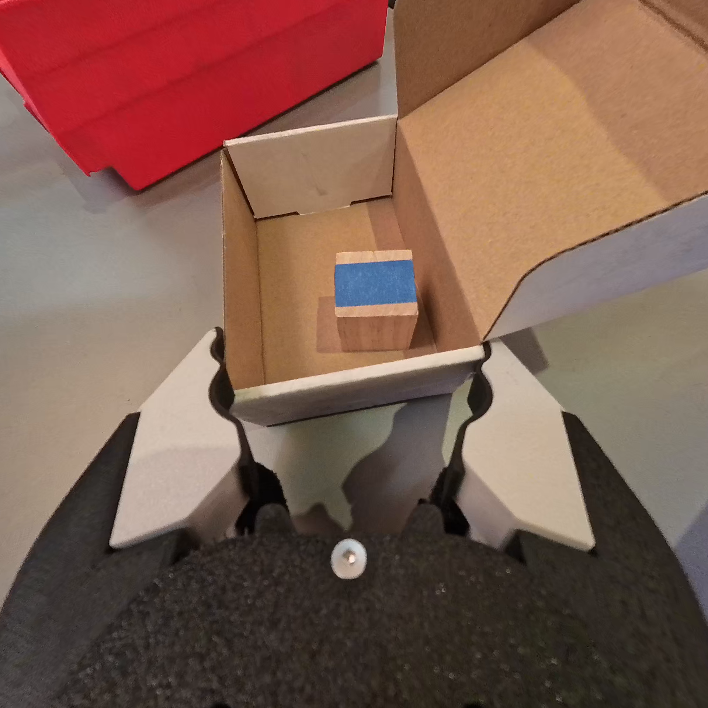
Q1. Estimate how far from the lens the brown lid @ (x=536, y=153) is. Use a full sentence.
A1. The estimated depth of the brown lid @ (x=536, y=153) from the camera is 0.123 m.

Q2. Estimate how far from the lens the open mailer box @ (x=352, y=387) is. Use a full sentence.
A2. The estimated depth of the open mailer box @ (x=352, y=387) from the camera is 0.118 m.

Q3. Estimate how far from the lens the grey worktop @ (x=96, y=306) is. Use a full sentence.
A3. The estimated depth of the grey worktop @ (x=96, y=306) from the camera is 0.194 m.

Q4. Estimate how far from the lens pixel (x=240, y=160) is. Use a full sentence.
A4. The estimated depth of pixel (x=240, y=160) from the camera is 0.177 m.

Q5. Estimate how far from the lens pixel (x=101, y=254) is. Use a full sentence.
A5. The estimated depth of pixel (x=101, y=254) from the camera is 0.211 m.

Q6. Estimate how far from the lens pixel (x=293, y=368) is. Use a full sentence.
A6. The estimated depth of pixel (x=293, y=368) from the camera is 0.171 m.

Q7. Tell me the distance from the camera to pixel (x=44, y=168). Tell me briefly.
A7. The range from the camera to pixel (x=44, y=168) is 0.251 m.

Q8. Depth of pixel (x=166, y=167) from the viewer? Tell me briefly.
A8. Judging by eye, pixel (x=166, y=167) is 0.232 m from the camera.

